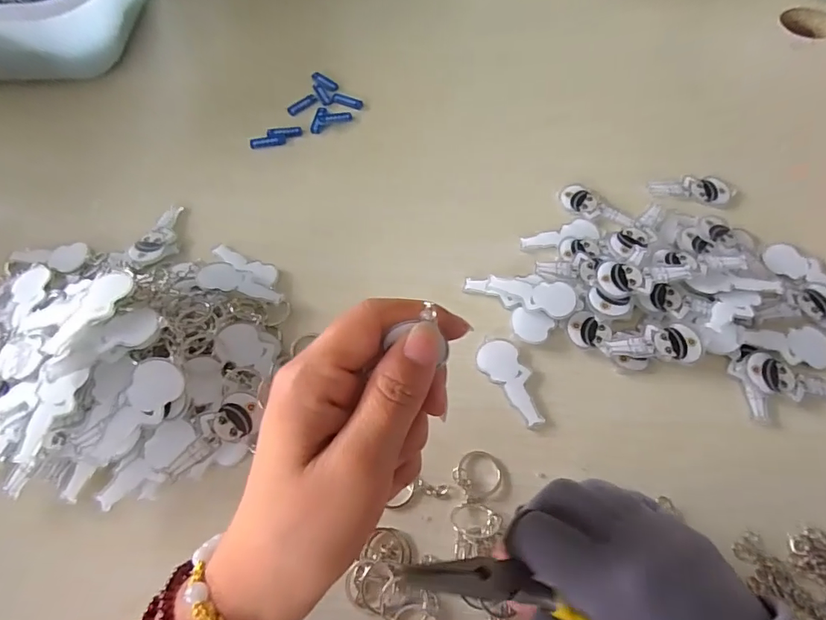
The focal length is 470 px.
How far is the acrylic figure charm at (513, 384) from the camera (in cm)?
28.4
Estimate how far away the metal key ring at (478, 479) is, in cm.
25.8
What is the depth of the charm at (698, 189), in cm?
34.9
